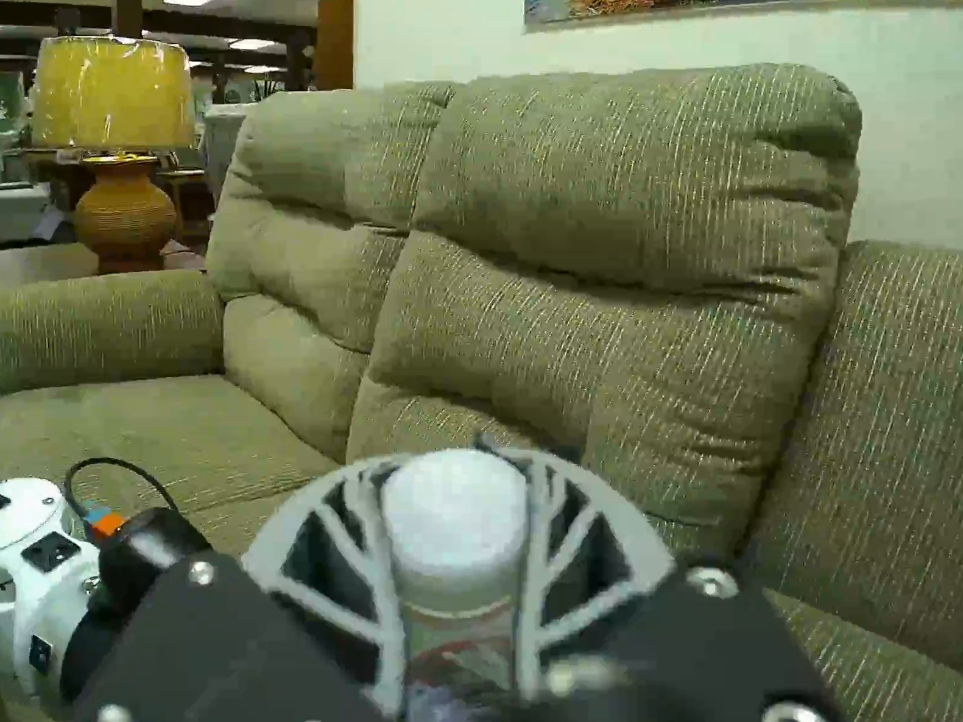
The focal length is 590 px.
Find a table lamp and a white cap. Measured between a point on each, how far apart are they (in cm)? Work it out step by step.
Table lamp: pixel (106, 92), depth: about 133.7 cm
White cap: pixel (453, 508), depth: about 9.9 cm
Gap across the image: about 98.2 cm
Depth gap = 133.7 - 9.9 = 123.8 cm
Distance = sqrt(gap across the image^2 + depth gap^2) = sqrt(98.2^2 + 123.8^2) = 158.0 cm
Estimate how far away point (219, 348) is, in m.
1.34
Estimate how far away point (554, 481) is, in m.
0.10
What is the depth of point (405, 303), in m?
0.87
